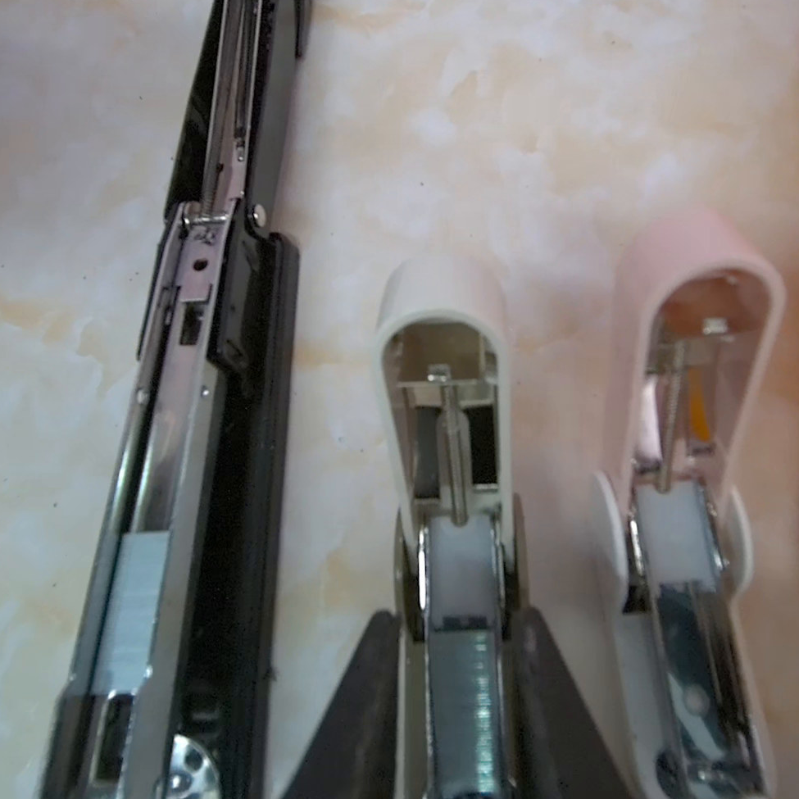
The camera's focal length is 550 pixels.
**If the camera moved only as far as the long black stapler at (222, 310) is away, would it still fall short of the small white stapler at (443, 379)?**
No.

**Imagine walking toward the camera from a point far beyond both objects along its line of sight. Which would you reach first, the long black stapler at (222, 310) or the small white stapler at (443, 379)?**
The long black stapler.

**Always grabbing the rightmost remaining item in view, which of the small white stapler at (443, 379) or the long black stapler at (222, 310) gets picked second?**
The long black stapler.

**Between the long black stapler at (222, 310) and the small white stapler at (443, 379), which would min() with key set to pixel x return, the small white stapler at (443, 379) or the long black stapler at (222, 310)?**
The long black stapler.

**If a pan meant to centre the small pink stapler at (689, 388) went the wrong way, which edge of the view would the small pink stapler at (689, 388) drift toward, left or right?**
Right.

